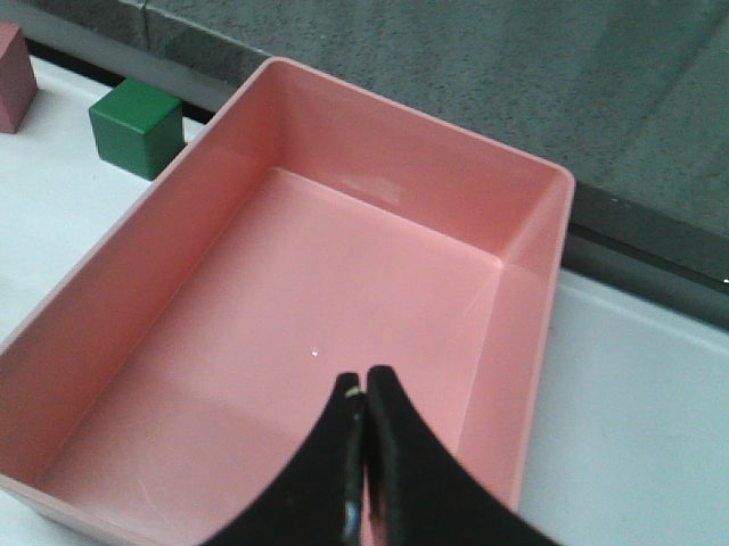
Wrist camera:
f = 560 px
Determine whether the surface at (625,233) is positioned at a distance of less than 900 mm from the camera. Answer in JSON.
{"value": true}
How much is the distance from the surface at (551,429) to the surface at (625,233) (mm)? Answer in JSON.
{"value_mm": 157}
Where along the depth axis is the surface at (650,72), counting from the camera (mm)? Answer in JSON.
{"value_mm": 519}
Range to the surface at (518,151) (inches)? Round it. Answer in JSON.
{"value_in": 15}
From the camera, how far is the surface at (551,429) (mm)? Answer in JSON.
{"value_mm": 384}
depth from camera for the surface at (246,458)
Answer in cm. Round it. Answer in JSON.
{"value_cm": 33}
